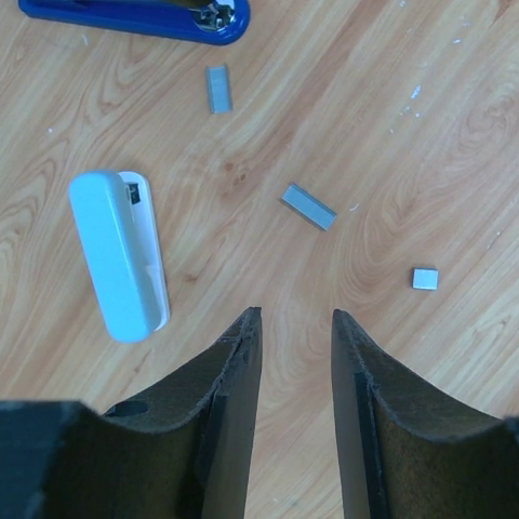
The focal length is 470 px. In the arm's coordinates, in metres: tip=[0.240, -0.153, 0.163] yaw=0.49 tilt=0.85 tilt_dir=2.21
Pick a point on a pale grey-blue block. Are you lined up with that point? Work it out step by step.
Pale grey-blue block: at (305, 204)
Where the gripper would land if lowered vertically: (333, 278)
Error right in the picture ≈ -0.018 m
Error up in the picture ≈ 0.047 m
Picture right, in the arm's axes = (cos(yaw), sin(yaw)) = (cos(0.49), sin(0.49)) = (0.882, 0.471)
Picture up, in the arm's axes = (-sin(yaw), cos(yaw)) = (-0.471, 0.882)
Move = error right × picture right + error up × picture up = -0.018 × (0.882, 0.471) + 0.047 × (-0.471, 0.882) = (-0.038, 0.033) m
Target = tip + move = (0.240, -0.153) + (-0.038, 0.033) = (0.202, -0.120) m
Distance to move = √((-0.038)² + 0.033²) = 0.050 m
Lined up (within 0.02 m)? 0.050 ≥ 0.02, so no
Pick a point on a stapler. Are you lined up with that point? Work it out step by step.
Stapler: at (209, 22)
Where the gripper would land if lowered vertically: (333, 278)
Error right in the picture ≈ -0.078 m
Error up in the picture ≈ 0.157 m
Picture right, in the arm's axes = (cos(yaw), sin(yaw)) = (cos(0.49), sin(0.49)) = (0.882, 0.471)
Picture up, in the arm's axes = (-sin(yaw), cos(yaw)) = (-0.471, 0.882)
Move = error right × picture right + error up × picture up = -0.078 × (0.882, 0.471) + 0.157 × (-0.471, 0.882) = (-0.143, 0.102) m
Target = tip + move = (0.240, -0.153) + (-0.143, 0.102) = (0.097, -0.051) m
Distance to move = √((-0.143)² + 0.102²) = 0.176 m
Lined up (within 0.02 m)? 0.176 ≥ 0.02, so no
